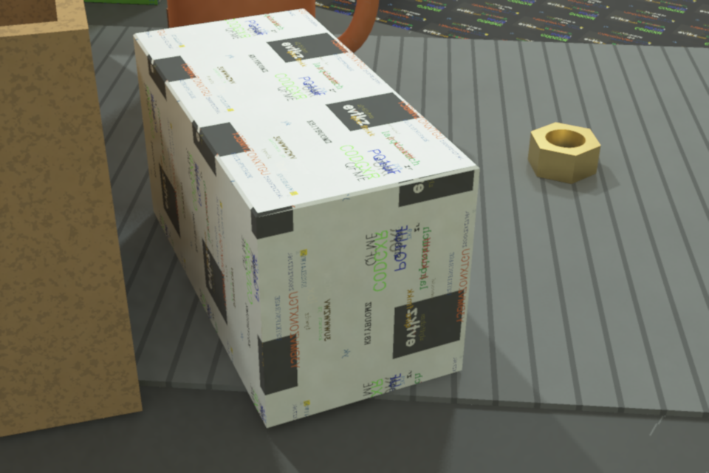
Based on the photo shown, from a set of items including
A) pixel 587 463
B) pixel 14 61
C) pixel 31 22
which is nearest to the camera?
pixel 14 61

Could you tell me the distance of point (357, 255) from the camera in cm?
27.5

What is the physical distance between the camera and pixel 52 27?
0.775 feet

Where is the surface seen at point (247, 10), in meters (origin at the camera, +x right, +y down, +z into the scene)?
(-0.047, -0.099, 0.443)

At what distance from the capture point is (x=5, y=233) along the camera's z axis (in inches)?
10.16

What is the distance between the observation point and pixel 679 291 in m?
0.35

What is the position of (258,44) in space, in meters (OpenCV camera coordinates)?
(-0.033, -0.066, 0.347)

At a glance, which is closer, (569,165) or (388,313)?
(388,313)

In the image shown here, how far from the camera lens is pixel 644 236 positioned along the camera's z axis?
0.38 m

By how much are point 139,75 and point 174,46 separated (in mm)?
22

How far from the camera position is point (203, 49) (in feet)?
1.12

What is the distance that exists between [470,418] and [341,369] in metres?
0.04

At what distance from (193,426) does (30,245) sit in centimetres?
7.5

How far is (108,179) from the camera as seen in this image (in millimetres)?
258

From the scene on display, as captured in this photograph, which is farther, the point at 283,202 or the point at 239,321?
the point at 239,321

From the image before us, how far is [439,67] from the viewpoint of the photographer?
0.51m

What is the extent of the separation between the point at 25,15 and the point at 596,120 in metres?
0.29
